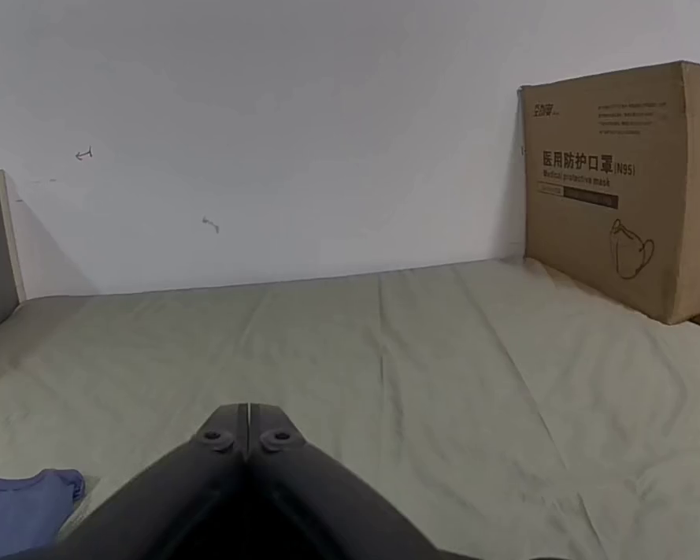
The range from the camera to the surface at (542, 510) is 40.8 centimetres.
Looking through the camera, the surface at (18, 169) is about 96.2 centimetres away.
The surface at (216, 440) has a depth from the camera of 9.3 centimetres.
